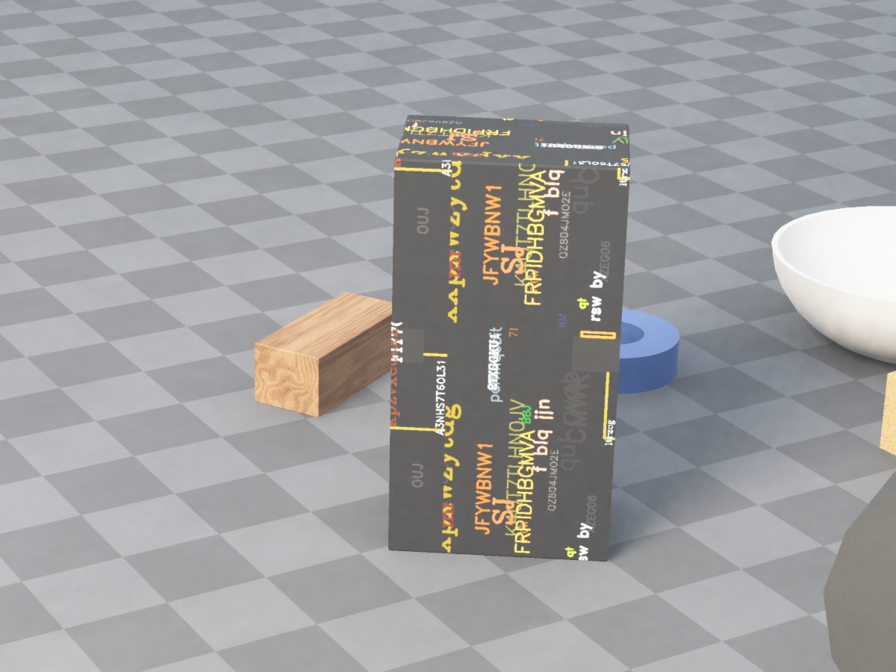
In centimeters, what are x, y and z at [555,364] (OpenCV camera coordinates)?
(4.3, 1.2, 91.1)

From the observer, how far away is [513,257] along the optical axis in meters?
0.90

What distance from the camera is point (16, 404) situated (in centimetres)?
107.8

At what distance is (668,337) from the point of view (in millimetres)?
1126

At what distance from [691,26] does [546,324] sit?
933mm

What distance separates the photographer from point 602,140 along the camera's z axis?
0.91 meters

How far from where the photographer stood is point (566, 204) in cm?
88.5

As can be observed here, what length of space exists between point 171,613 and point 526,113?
28.70 inches

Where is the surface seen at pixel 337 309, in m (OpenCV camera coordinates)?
(-0.055, -0.013, 1.119)

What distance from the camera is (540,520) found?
937mm

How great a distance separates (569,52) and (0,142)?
0.46 metres

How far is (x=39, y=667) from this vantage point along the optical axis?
85.3 cm

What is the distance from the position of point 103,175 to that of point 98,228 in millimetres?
101

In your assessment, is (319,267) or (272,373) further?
(319,267)

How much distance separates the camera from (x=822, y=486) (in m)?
1.02

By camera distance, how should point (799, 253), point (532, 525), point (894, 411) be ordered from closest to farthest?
point (532, 525) → point (894, 411) → point (799, 253)

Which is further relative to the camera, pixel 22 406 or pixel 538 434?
pixel 22 406
